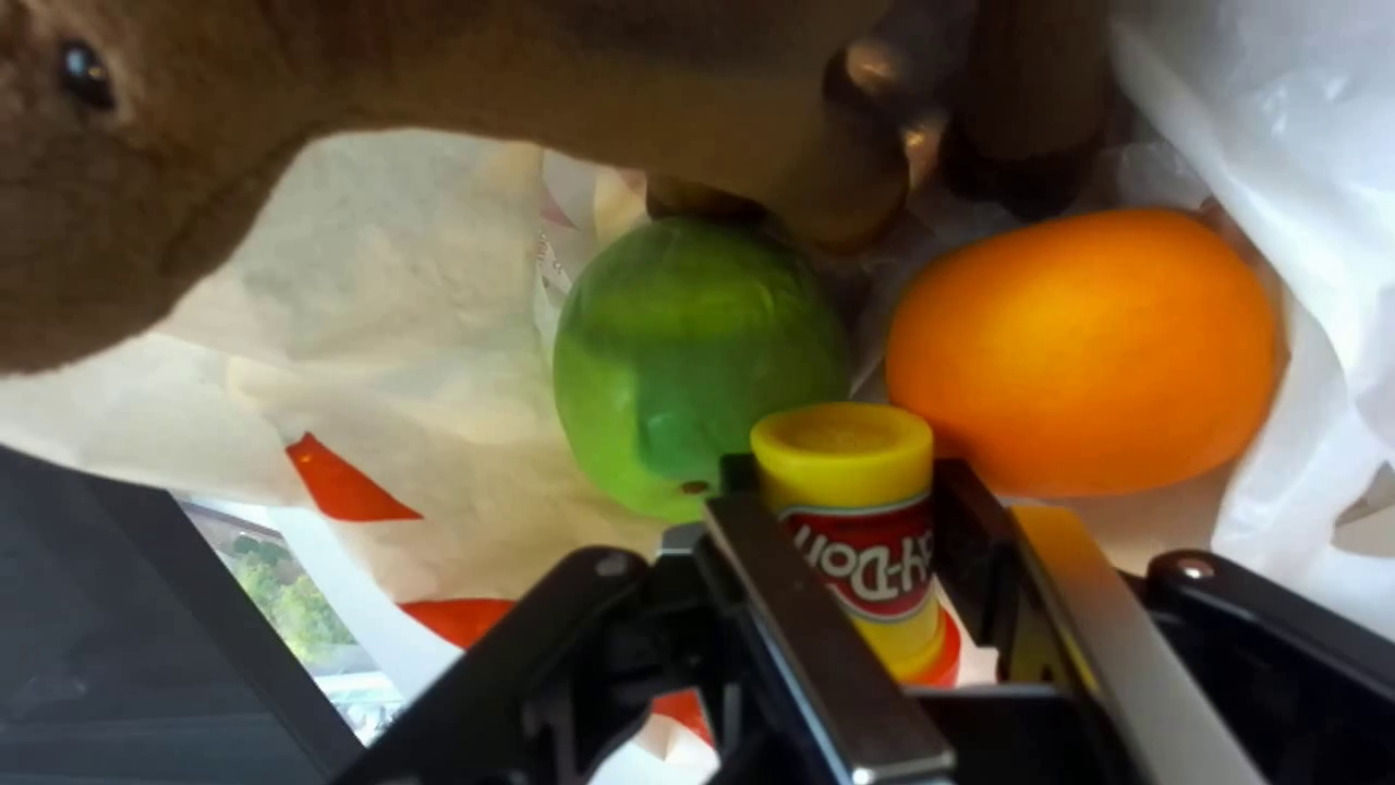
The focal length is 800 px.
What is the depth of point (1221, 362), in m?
0.140
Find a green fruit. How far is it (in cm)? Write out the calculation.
Location: (686, 350)
Edge pixels: (572, 450), (801, 259)
Apparent span = √((801 − 572)² + (450 − 259)²) = 298 px
Actual span ≈ 6.8 cm
Depth = focal length × actual span / apparent span = 800 × 6.8 / 298 = 18.3 cm
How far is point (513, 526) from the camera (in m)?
0.210
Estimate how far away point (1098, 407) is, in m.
0.143
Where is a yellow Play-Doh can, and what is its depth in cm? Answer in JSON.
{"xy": [872, 552], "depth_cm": 14.5}
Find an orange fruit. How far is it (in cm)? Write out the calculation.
Location: (1086, 355)
Edge pixels: (1062, 218), (1106, 494)
Apparent span = √((1106 − 1062)² + (494 − 218)²) = 279 px
Actual span ≈ 5.3 cm
Depth = focal length × actual span / apparent span = 800 × 5.3 / 279 = 15.2 cm
